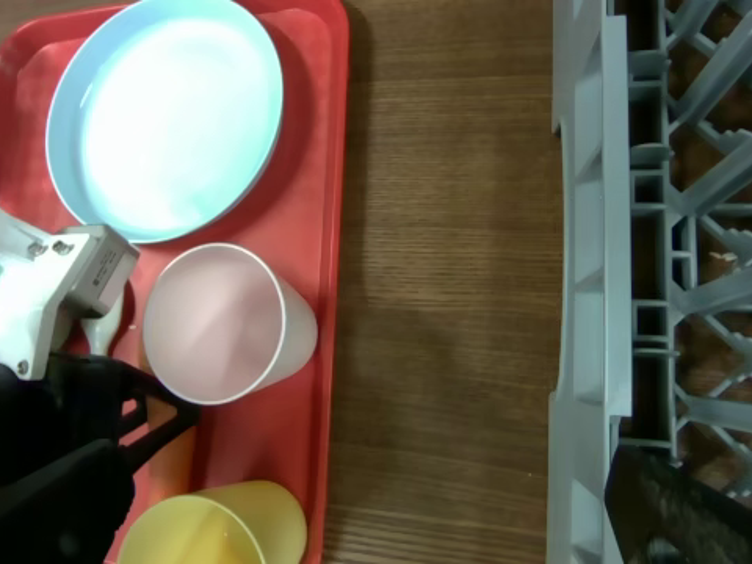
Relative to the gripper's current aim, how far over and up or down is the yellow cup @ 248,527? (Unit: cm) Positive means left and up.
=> 5.0, -11.6
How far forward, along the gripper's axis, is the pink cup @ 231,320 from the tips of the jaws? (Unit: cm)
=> 20.0
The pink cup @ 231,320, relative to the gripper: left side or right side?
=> left
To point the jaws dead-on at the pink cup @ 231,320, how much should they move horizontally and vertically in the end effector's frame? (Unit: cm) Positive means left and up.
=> 8.2, -7.9
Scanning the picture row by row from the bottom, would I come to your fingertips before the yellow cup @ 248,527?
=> no
